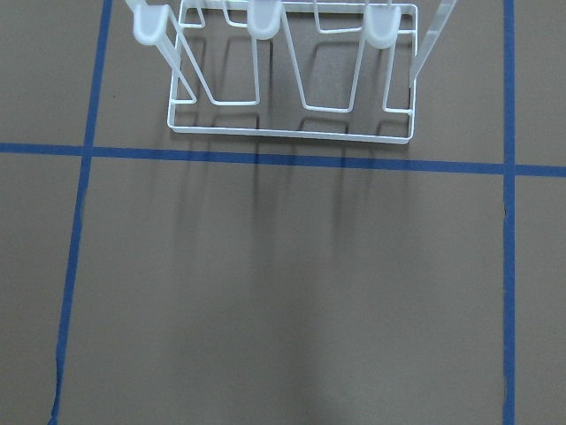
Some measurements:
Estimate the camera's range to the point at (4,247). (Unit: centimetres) Close to 39.7cm.
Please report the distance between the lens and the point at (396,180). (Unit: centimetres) Roughly 37.7cm.
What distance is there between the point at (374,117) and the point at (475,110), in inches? roughly 3.6in
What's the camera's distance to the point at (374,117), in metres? 0.384m, roughly.
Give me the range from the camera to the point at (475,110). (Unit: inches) Its depth is about 14.9in.
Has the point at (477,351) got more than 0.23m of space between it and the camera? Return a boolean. true
